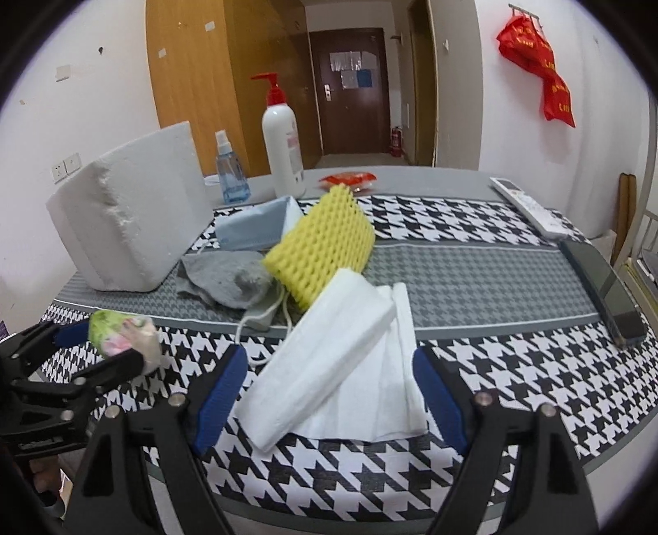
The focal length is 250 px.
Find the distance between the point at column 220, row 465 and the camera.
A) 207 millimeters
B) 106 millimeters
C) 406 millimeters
B
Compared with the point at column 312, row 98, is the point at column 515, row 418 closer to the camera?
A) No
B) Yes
B
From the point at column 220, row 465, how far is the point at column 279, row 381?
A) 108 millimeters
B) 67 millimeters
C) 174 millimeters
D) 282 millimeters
B
